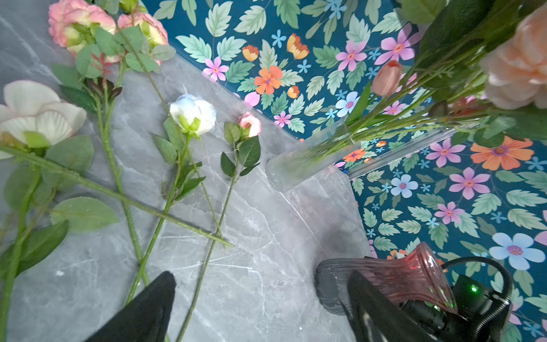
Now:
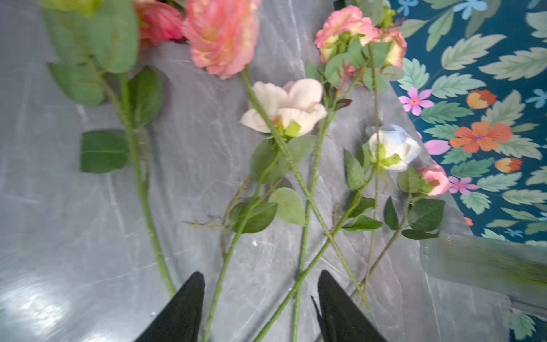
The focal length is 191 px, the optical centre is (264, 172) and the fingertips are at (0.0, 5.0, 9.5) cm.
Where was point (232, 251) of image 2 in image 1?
[11, 301]
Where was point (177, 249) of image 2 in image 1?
out of view
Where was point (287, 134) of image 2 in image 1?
[32, 147]
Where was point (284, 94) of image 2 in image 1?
[3, 106]
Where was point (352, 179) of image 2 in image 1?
[167, 156]
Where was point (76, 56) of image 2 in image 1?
out of view
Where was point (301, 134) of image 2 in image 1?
[58, 140]
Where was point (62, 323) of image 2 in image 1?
out of view
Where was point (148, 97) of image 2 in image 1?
out of view
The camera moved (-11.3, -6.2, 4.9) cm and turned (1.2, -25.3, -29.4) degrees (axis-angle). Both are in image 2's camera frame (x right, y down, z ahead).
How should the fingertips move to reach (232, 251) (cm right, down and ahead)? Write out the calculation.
In image 1: (11, 301)
Lens distortion: small
Corrected for the turn = (11, 301) rotated by (-1.2, 25.3, 29.4) degrees = (144, 184)
Parallax in x = 144 − 232 = -88 px
Pixels from centre = 144 − 264 = -120 px
Depth = (focal length × move right − pixels from centre × move ahead) ÷ parallax = (191 × (-11.3) − (-120) × 4.9) ÷ (-88) = (-2158.3 − (-588)) ÷ (-88) = -1570.3 ÷ (-88) = 17.8 cm
Right of the camera ≈ -3.0 cm
Down from the camera ≈ 6.9 cm
From the fingertips = (right, down, depth) − fingertips = (-3.0, 6.9, 17.8) − (0.0, 5.0, 9.5) = (-3.0, 1.9, 8.3) cm
Is that point where the fingertips would close? no
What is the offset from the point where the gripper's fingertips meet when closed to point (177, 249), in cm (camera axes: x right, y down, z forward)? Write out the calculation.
In image 1: out of view, so can't triangulate
Estimated depth ≈ 17.0 cm
Right of the camera ≈ -7.8 cm
Down from the camera ≈ 6.4 cm
From the fingertips = (right, down, depth) − fingertips = (-7.8, 6.4, 17.0) − (0.0, 5.0, 9.5) = (-7.8, 1.4, 7.5) cm
Is that point where the fingertips would close? no
